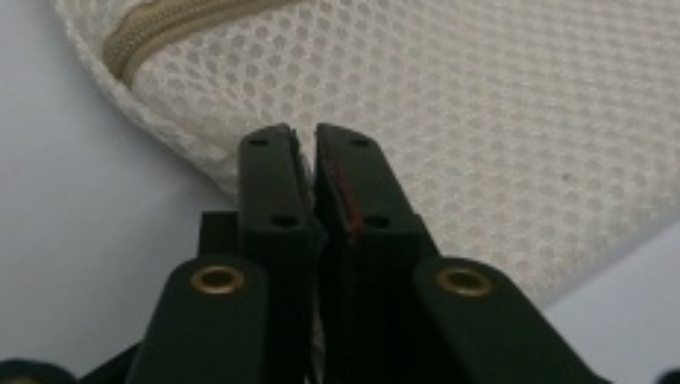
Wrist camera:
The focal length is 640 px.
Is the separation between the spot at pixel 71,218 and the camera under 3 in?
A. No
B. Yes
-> A
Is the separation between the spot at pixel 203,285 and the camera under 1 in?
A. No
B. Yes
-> A
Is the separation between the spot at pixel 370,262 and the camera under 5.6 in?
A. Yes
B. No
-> A
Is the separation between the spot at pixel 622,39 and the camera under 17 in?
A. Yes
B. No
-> A
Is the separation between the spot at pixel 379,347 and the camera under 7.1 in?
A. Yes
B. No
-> A
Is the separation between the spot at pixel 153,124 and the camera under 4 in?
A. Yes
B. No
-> B
